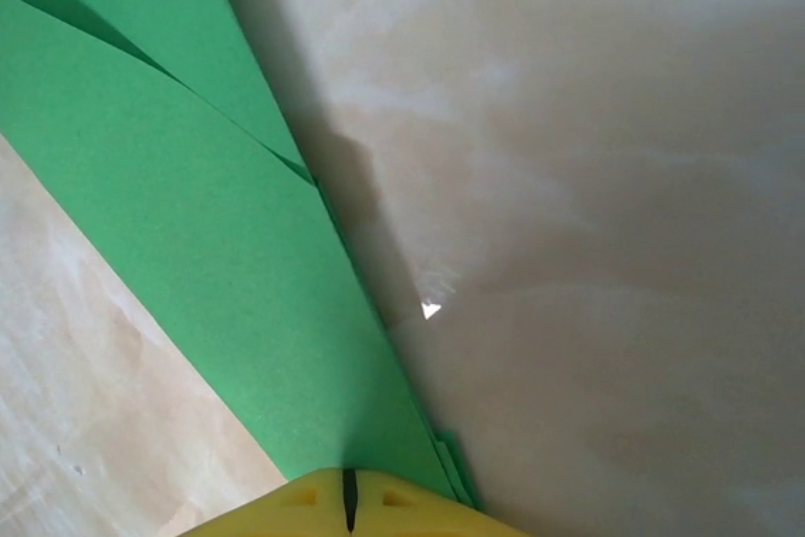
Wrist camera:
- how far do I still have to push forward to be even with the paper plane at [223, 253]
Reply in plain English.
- Around 1.3cm to go.
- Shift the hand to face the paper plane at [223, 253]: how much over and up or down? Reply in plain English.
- Just 2.1cm left and 3.9cm up.
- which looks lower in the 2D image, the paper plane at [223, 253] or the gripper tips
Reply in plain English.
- The gripper tips are lower in the 2D image.
